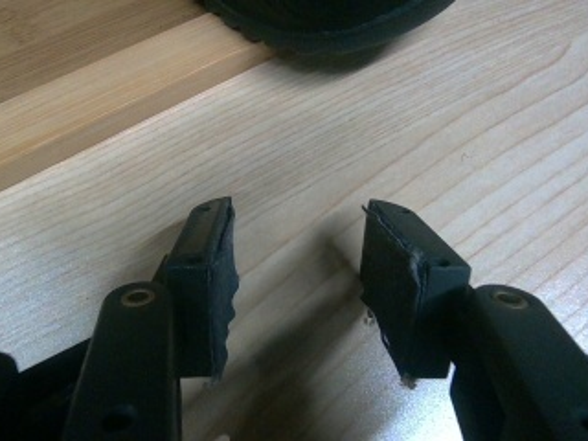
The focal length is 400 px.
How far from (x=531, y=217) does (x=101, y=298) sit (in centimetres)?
12.7

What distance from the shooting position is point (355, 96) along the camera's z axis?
0.448 feet

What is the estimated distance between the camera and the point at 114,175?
4.54 inches

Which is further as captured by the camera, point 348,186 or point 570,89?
point 570,89

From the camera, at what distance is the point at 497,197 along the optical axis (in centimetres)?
12.7

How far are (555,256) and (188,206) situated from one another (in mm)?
108

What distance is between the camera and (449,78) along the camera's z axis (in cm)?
14.4

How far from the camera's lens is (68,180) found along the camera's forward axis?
11.3 cm

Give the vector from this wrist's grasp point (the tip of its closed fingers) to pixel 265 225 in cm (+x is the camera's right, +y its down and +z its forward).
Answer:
(-0.9, -0.6, 0.1)

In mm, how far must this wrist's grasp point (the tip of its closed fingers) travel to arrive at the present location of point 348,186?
25

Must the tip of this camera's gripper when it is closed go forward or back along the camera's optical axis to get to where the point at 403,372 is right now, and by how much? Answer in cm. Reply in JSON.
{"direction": "back", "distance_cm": 3.5}

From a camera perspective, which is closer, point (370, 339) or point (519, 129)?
point (370, 339)

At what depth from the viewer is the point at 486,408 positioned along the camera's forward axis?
0.206ft

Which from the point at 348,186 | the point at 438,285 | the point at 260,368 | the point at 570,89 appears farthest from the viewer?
the point at 570,89

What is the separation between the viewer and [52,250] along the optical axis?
0.105 meters

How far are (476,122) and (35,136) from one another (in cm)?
13.7

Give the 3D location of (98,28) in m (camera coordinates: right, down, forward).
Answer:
(-0.066, -0.065, 0.129)

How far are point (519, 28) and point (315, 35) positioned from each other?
0.306 feet

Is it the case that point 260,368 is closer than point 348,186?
Yes

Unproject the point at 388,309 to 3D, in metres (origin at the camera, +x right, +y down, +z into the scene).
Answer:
(0.019, 0.018, 0.083)

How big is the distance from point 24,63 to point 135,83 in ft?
0.129

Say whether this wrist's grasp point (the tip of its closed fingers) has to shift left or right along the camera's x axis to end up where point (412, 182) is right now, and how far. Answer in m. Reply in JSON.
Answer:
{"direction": "right", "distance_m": 0.036}

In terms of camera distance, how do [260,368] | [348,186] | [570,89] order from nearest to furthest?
1. [260,368]
2. [348,186]
3. [570,89]

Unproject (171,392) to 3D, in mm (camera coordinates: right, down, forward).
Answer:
(-16, 22, 51)

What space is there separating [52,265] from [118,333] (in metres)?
0.059

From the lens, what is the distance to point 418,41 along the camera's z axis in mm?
149

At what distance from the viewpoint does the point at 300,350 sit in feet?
0.337
